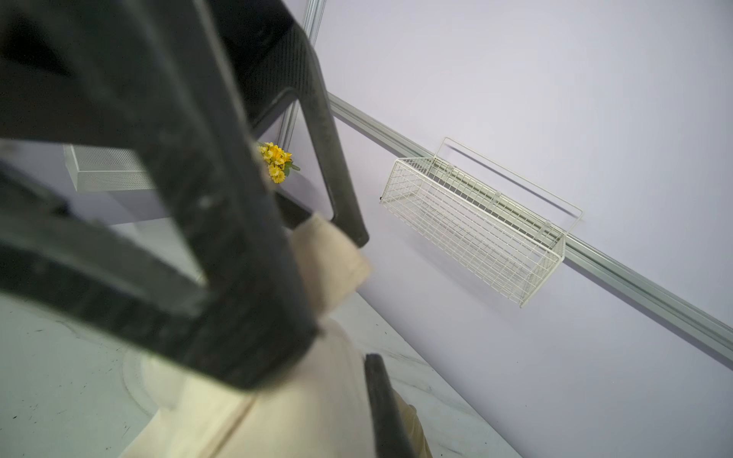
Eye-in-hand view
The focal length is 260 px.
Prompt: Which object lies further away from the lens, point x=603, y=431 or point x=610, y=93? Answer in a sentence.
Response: Between point x=603, y=431 and point x=610, y=93, the one lying at greater depth is point x=603, y=431.

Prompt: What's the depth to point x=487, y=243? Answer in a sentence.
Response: From where the picture was taken, point x=487, y=243 is about 20.0 in away.

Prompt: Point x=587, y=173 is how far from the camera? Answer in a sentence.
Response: Point x=587, y=173 sits 15.9 in from the camera.

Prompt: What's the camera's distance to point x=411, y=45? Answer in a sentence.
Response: The camera is separated from point x=411, y=45 by 21.6 in.

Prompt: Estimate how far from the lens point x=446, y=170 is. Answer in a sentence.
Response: The distance between the lens and point x=446, y=170 is 20.7 in.

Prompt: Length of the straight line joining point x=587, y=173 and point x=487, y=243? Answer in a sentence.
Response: Between point x=587, y=173 and point x=487, y=243, the distance is 7.3 in.

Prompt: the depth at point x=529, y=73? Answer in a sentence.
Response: The depth of point x=529, y=73 is 17.0 in.

